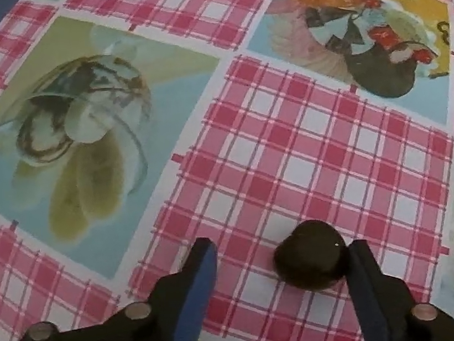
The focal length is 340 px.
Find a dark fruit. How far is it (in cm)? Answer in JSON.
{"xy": [310, 263], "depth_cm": 11.6}
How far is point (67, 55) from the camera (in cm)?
15.6
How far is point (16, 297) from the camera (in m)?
0.105
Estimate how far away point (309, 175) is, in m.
0.147
